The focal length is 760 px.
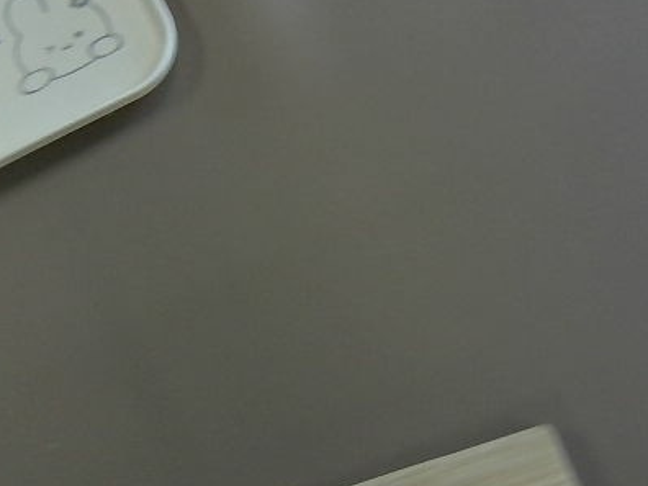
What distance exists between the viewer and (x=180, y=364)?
35.8 cm

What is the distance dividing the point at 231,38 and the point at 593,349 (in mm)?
238

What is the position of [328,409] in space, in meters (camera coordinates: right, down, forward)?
(0.002, 0.075, 0.344)

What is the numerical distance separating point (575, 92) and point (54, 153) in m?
0.265

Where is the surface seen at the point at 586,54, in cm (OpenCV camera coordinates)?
(13.1, -9.4, 37.1)

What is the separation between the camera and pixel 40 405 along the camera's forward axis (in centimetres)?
36.2

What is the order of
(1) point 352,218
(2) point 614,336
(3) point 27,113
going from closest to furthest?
(2) point 614,336 → (1) point 352,218 → (3) point 27,113

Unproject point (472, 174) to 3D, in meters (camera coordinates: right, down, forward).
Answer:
(0.072, -0.033, 0.363)

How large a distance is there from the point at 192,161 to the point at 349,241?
91mm

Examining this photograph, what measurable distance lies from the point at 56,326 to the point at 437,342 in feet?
0.596

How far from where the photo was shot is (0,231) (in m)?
0.387

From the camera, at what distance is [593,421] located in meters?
0.328

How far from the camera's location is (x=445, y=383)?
34.0 centimetres

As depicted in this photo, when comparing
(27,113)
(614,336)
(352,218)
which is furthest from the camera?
(27,113)

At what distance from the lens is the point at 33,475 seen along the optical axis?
1.160 feet

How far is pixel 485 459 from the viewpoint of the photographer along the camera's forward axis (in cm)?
32.2

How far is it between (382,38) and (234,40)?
0.078 meters

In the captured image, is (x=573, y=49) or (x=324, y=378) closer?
(x=324, y=378)

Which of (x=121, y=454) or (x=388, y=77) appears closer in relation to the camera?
(x=121, y=454)

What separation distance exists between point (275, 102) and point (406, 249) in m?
0.102

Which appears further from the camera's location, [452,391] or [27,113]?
[27,113]

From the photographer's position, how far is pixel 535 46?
37.6 centimetres

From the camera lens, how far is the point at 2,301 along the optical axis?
37.7 cm
